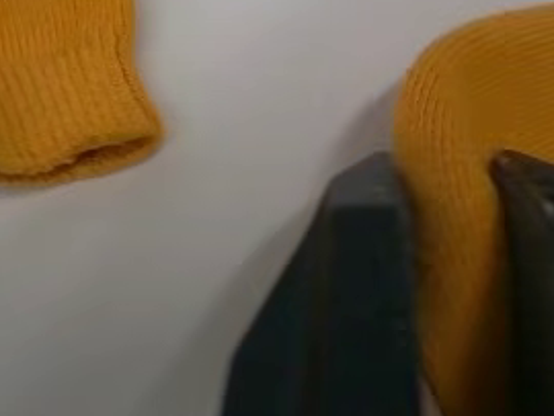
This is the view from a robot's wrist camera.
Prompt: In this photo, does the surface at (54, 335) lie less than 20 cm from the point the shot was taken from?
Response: yes

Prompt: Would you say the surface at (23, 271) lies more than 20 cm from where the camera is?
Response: no

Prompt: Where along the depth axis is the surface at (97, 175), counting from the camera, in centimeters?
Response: about 11.2 cm

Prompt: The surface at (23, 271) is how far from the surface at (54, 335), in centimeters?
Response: about 0.9 cm

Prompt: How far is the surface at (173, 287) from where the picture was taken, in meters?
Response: about 0.107 m

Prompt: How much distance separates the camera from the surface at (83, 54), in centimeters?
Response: about 11.3 cm

